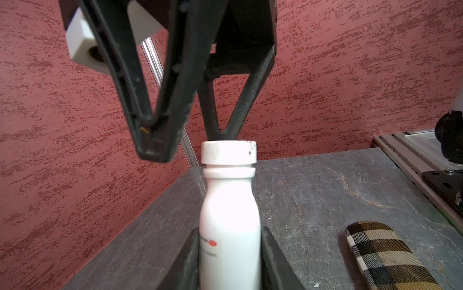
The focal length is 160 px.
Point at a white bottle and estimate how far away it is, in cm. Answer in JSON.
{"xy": [229, 219], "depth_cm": 7.6}
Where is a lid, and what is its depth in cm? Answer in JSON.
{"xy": [227, 152], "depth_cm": 8.0}
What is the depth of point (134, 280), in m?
0.323
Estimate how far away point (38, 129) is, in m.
0.382
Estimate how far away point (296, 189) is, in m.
0.413
